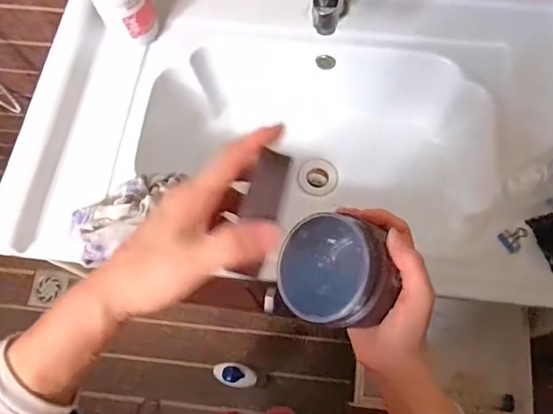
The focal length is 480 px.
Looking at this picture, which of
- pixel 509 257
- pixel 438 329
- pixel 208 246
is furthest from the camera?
pixel 438 329

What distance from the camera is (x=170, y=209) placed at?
10.97 inches

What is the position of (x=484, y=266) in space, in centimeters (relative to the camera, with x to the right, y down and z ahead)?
(25.3, 7.3, 56.2)

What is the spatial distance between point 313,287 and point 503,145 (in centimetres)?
41.7

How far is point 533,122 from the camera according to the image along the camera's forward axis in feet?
2.017

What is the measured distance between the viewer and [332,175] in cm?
77.7

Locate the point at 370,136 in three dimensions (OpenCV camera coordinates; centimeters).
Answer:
(15.1, -11.3, 75.1)

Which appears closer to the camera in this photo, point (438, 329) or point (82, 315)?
point (82, 315)

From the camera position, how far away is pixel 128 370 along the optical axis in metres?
1.298

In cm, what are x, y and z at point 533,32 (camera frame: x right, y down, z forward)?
(37.2, -25.4, 66.0)

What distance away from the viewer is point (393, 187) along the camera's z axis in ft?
2.501

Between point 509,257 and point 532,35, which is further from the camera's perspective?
point 532,35

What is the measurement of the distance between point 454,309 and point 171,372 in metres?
0.844

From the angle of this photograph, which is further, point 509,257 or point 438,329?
point 438,329

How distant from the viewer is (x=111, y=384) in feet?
4.201

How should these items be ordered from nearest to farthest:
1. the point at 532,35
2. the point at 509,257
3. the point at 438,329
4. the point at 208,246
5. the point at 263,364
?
1. the point at 208,246
2. the point at 509,257
3. the point at 532,35
4. the point at 438,329
5. the point at 263,364

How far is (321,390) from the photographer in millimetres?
1282

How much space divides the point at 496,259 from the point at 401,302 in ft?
0.924

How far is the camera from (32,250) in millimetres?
602

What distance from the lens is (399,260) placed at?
0.335 m

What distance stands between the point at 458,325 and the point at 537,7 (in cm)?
50.9

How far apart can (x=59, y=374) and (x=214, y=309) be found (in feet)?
3.418

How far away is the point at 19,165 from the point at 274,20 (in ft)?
1.285
